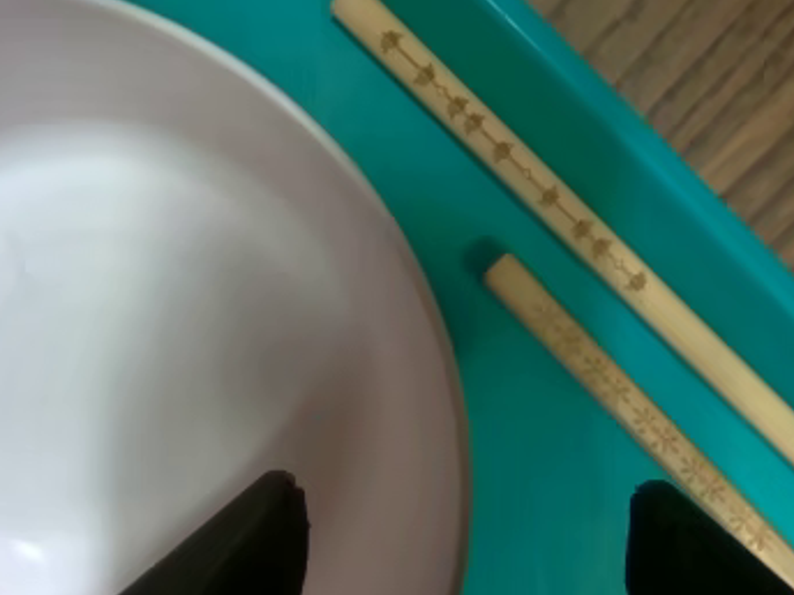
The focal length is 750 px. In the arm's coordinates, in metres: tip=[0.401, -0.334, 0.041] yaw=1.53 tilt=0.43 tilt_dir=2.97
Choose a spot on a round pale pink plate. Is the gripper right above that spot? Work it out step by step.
Round pale pink plate: at (86, 314)
Where the gripper would land: (450, 423)
Offset right in the image ~ -0.060 m
Offset up in the image ~ 0.022 m
Image right, in the arm's axes = (cos(yaw), sin(yaw)) = (cos(1.53), sin(1.53)) = (0.041, 0.999)
Image up, in the arm's axes = (-sin(yaw), cos(yaw)) = (-0.999, 0.041)
Move = offset right * image right + offset up * image up = -0.060 * (0.041, 0.999) + 0.022 * (-0.999, 0.041) = (-0.024, -0.059) m
Target = tip + move = (0.401, -0.334) + (-0.024, -0.059) = (0.377, -0.393) m
Length of the move = sqrt((-0.024)**2 + (-0.059)**2) = 0.064 m
Lined up (within 0.02 m)? 0.064 >= 0.02, so no
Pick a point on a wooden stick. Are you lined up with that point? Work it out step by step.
Wooden stick: at (363, 14)
Where the gripper would land: (450, 423)
Offset right in the image ~ -0.016 m
Offset up in the image ~ 0.072 m
Image right, in the arm's axes = (cos(yaw), sin(yaw)) = (cos(1.53), sin(1.53)) = (0.041, 0.999)
Image up, in the arm's axes = (-sin(yaw), cos(yaw)) = (-0.999, 0.041)
Move = offset right * image right + offset up * image up = -0.016 * (0.041, 0.999) + 0.072 * (-0.999, 0.041) = (-0.073, -0.013) m
Target = tip + move = (0.401, -0.334) + (-0.073, -0.013) = (0.328, -0.347) m
Length of the move = sqrt((-0.073)**2 + (-0.013)**2) = 0.074 m
Lined up (within 0.02 m)? 0.074 >= 0.02, so no
